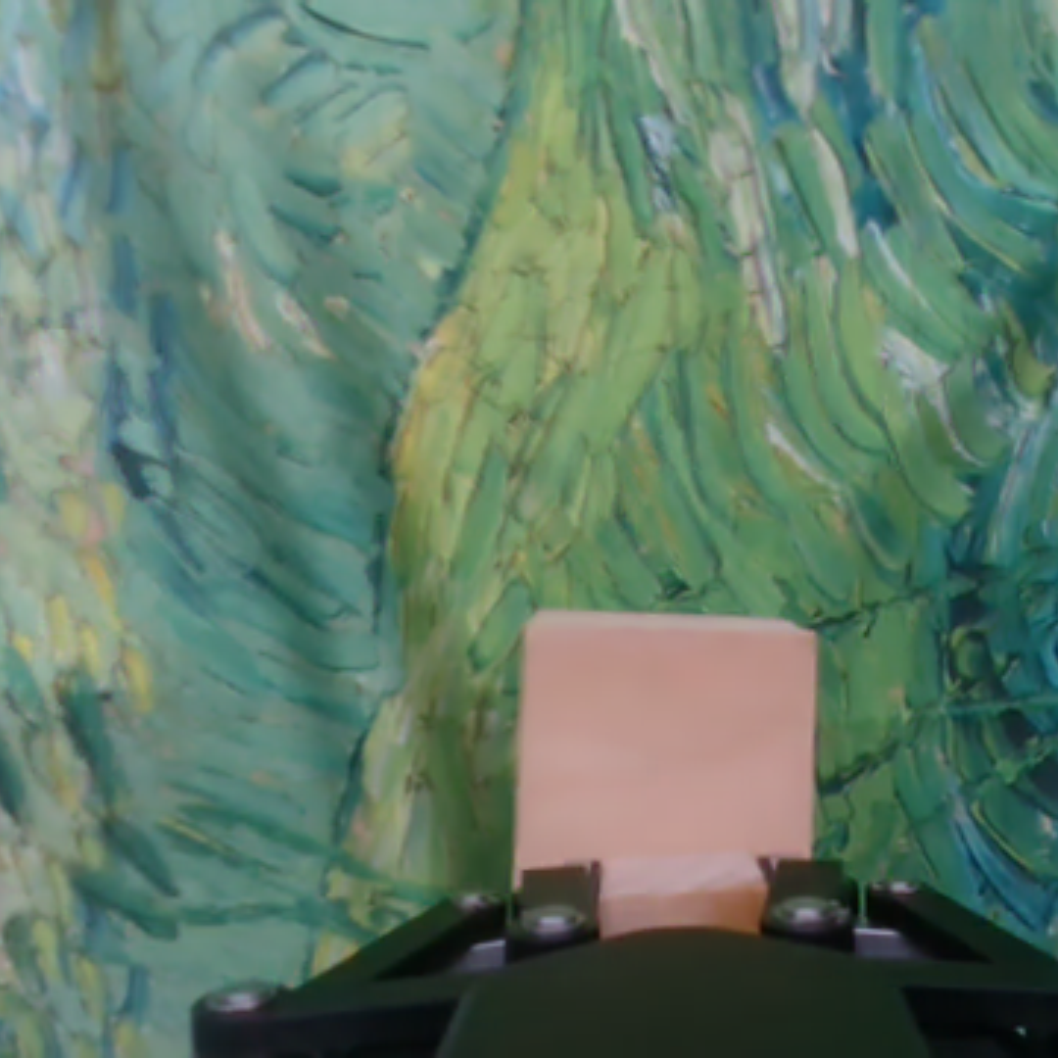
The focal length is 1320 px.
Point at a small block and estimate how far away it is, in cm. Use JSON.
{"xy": [671, 695], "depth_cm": 27.2}
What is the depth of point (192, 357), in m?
0.319
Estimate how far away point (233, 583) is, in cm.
32.0
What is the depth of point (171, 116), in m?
0.319
